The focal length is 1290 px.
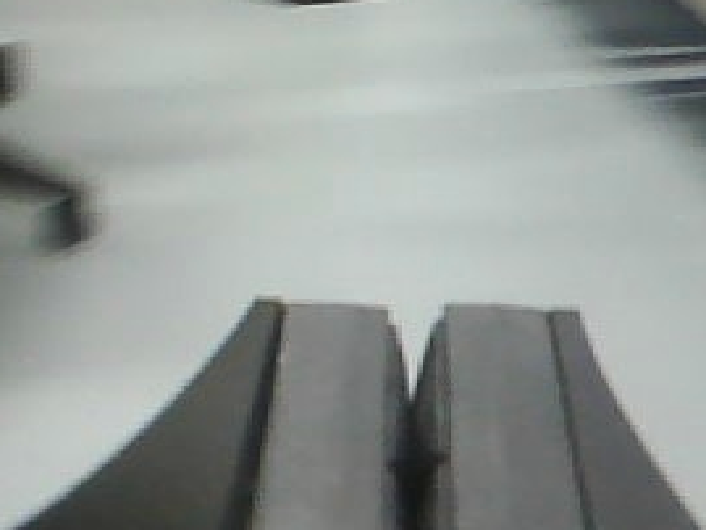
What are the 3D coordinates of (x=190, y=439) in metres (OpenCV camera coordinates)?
(-0.012, 0.013, 0.099)

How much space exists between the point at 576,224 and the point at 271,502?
1.939 metres

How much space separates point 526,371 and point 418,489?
1.6cm

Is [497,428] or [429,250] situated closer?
[497,428]

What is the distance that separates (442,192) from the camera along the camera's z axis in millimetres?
1922

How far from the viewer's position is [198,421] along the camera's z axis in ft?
0.335

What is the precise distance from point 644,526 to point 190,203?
62.53 inches

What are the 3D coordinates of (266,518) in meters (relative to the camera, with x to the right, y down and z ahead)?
(-0.006, 0.018, 0.095)

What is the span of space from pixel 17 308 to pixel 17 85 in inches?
20.84

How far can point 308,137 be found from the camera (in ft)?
6.128

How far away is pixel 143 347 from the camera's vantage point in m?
1.448

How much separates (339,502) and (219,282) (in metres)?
1.464

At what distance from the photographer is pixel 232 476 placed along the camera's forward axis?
0.094 metres

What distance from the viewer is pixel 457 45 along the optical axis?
251.7 cm

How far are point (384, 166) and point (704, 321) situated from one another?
50.8 cm

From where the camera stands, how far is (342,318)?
0.121 metres

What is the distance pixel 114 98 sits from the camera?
6.119 feet

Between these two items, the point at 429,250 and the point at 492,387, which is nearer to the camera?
the point at 492,387

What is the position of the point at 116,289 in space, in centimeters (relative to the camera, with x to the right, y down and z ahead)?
(-27.0, 2.7, 150.0)

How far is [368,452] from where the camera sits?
0.103 meters
